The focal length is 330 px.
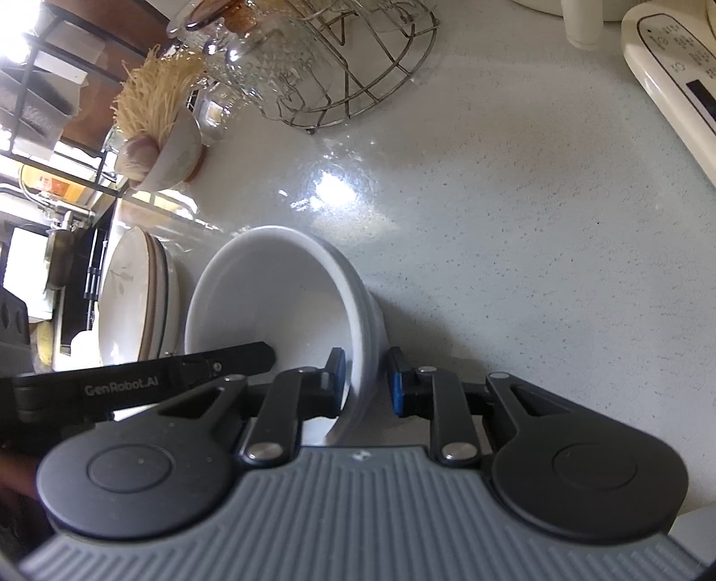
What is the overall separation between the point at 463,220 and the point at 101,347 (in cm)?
43.5

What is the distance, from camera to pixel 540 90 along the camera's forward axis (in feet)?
0.54

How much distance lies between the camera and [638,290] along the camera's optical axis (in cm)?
12.0

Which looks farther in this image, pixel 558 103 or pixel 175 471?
pixel 558 103

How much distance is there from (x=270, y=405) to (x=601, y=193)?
0.18 metres

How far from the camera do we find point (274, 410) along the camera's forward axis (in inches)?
2.75

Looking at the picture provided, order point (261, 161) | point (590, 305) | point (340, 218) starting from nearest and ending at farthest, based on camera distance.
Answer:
point (590, 305) < point (340, 218) < point (261, 161)

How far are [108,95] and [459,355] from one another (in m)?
0.60

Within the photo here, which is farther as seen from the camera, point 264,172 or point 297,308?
point 264,172

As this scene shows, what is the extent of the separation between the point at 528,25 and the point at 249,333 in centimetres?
29.2

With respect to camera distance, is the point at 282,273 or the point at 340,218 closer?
the point at 282,273

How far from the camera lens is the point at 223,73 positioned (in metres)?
0.22

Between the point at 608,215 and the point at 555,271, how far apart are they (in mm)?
44

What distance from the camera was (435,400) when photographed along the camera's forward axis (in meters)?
0.08

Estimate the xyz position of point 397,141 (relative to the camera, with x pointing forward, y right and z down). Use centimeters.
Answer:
(21.0, 2.3, -9.0)

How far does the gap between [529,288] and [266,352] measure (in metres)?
0.14

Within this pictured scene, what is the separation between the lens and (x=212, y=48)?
0.713 ft

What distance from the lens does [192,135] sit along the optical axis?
0.31 metres

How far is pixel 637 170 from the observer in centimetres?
12.6

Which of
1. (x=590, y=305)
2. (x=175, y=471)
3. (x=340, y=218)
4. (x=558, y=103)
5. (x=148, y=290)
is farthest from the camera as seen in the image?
(x=148, y=290)

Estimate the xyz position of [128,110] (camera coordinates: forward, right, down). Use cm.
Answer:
(28.6, -28.2, -19.7)

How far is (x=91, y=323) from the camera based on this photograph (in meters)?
0.64

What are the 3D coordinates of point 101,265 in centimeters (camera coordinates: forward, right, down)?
(70.3, -72.2, -2.6)
